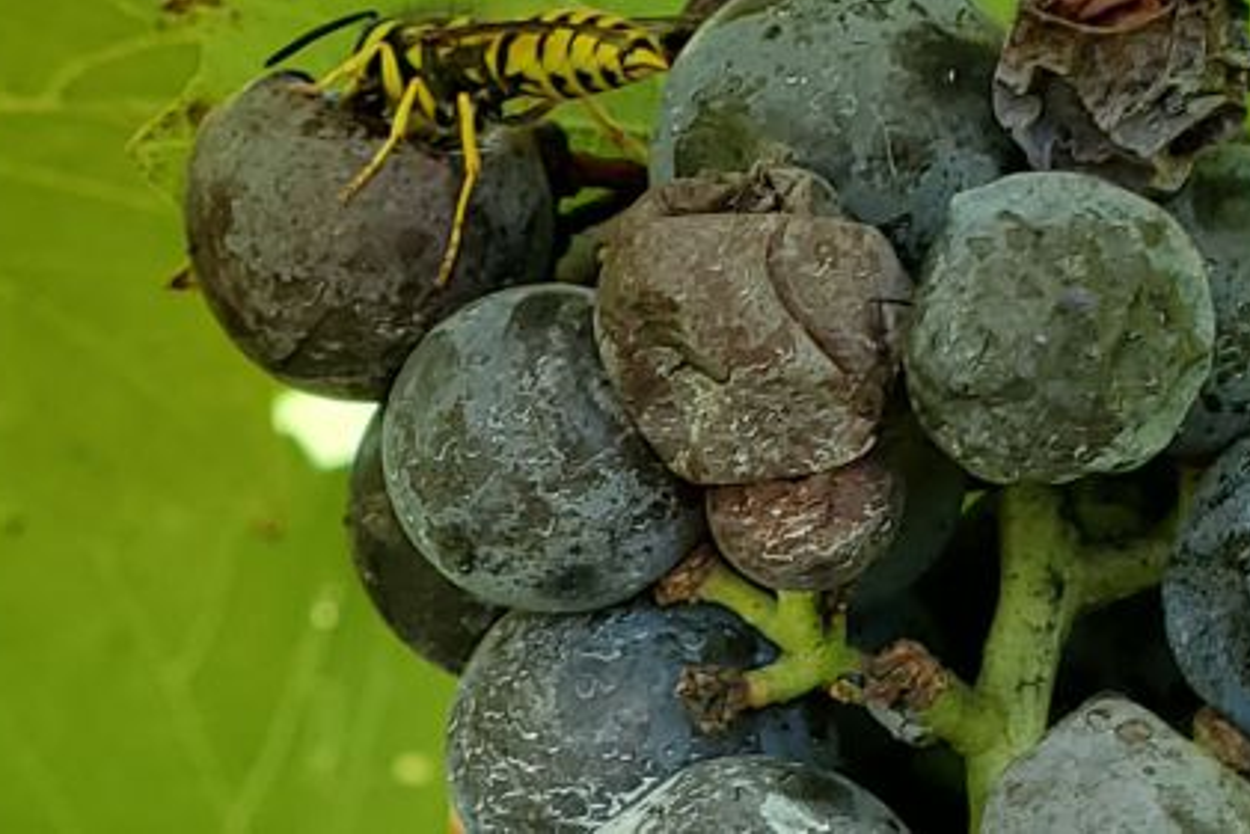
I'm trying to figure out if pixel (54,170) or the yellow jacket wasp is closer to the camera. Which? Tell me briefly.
Looks like the yellow jacket wasp.
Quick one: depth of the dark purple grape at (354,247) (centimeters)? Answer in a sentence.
I'd estimate 14.2 cm.
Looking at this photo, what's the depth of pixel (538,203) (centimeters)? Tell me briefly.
Close to 14.5 cm.
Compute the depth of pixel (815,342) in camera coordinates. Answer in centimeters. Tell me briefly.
Maybe 12.7 cm.
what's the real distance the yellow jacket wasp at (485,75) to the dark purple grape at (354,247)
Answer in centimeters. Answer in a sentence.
They're about 1.0 cm apart.
